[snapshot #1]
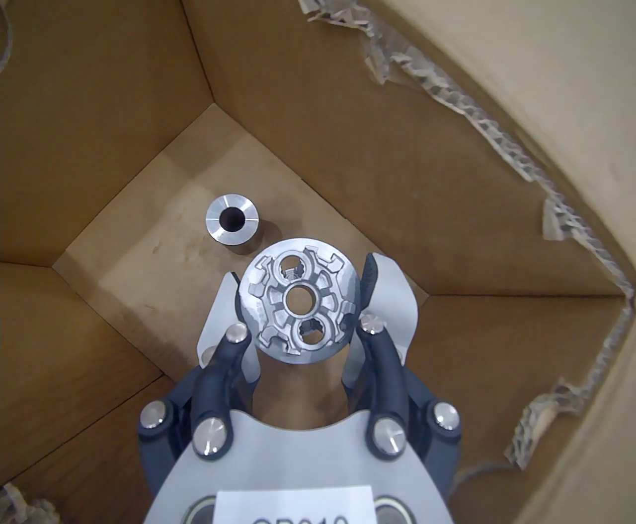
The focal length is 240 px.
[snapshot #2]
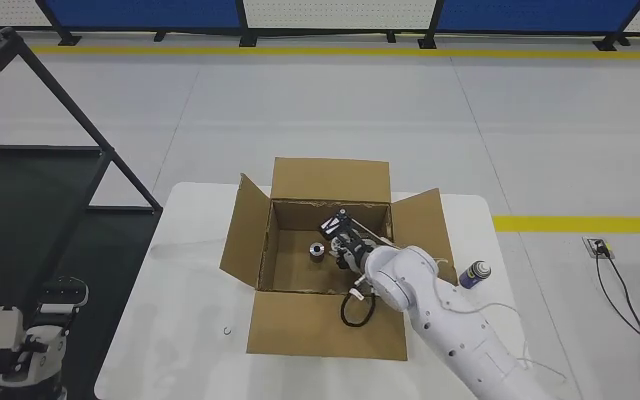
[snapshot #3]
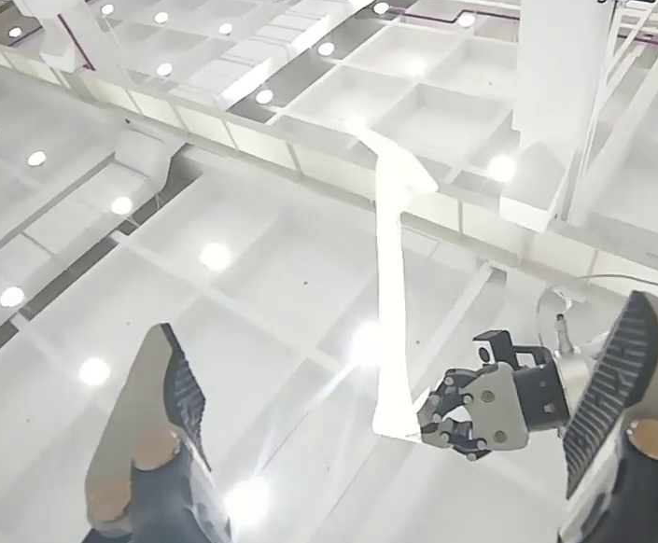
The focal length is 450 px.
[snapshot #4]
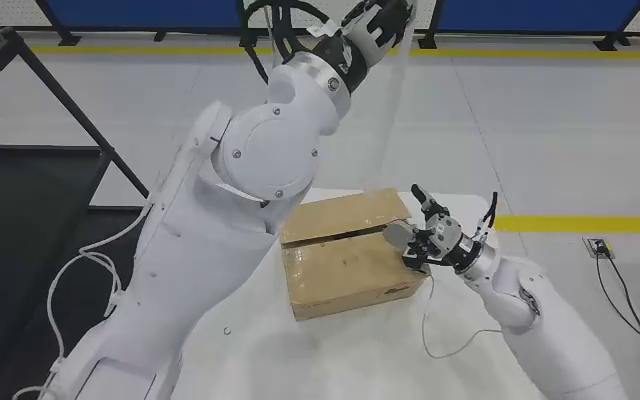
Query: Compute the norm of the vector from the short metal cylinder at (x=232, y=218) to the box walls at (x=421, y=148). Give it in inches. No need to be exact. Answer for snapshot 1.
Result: 5
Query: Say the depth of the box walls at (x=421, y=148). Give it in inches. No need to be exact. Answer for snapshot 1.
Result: 4
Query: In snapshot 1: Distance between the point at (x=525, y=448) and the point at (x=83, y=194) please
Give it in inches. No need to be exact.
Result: 12
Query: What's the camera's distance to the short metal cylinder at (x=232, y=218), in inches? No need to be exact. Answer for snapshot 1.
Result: 7
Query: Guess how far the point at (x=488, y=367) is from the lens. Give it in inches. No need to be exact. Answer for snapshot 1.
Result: 5
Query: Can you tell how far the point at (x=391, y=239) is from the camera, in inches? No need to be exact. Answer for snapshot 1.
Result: 8
